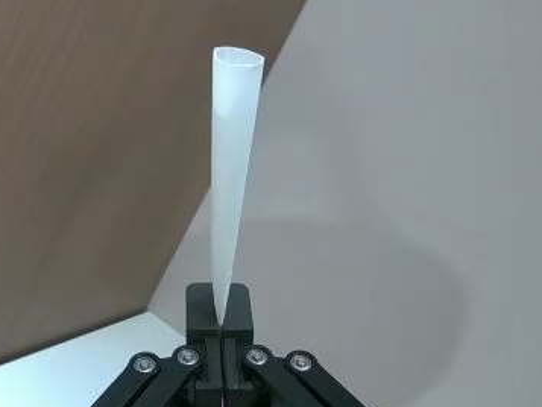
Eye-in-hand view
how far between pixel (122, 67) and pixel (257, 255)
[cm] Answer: 35.9 cm
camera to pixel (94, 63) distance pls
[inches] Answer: It's 16.5 in away.
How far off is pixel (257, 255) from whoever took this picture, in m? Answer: Depth: 0.754 m.
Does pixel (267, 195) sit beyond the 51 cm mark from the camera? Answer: Yep
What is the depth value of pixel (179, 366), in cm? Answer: I'd estimate 15.6 cm.
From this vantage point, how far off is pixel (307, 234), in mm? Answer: Pixel (307, 234) sits about 735 mm away.
